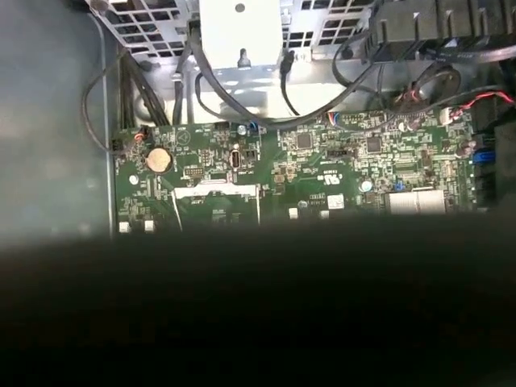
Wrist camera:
[request] how wide would u say the round coin battery is
[reply] Somewhere near 2.1 centimeters.
